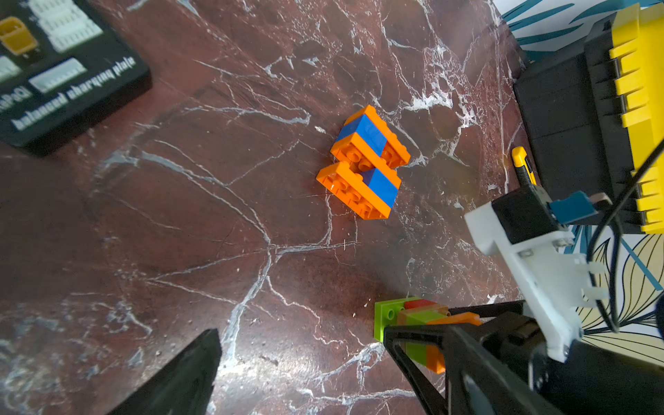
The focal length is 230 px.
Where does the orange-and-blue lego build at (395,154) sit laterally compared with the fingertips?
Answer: 6.1 cm to the right
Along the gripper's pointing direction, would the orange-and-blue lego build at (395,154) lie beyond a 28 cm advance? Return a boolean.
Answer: false
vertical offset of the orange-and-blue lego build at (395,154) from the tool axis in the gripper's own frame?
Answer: 3.0 cm up
